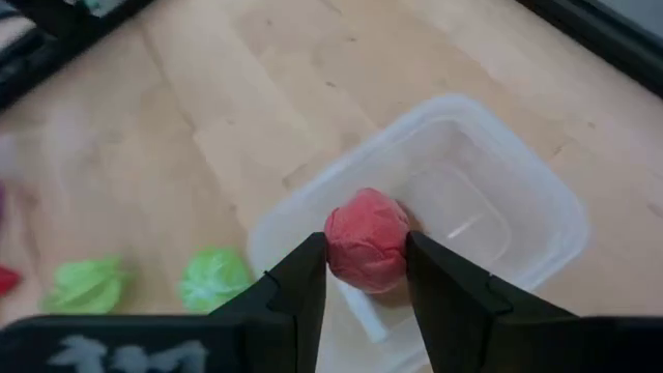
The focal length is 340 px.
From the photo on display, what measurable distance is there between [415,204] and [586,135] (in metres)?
0.127

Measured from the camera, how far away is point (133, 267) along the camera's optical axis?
0.289 metres

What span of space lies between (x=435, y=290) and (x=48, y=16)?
48.7 centimetres

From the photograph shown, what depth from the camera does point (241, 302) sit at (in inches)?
2.44

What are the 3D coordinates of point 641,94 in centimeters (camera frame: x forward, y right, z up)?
(23.0, 21.3, 6.5)

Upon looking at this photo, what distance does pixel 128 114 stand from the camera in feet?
1.154

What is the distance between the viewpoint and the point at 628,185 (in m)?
0.215

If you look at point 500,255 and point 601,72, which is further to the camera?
point 601,72

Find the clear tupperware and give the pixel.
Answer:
(519,224)

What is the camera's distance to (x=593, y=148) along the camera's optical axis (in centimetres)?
22.7

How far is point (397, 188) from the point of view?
253 mm

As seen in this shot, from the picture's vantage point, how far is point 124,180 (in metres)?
0.323

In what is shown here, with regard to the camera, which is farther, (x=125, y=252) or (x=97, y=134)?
(x=97, y=134)

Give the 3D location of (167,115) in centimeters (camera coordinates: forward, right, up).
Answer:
(33.8, -16.8, 7.4)

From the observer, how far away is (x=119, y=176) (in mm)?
326

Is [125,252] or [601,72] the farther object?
[125,252]

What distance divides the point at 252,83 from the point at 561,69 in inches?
10.29

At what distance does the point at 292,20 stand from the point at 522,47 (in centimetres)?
21.3
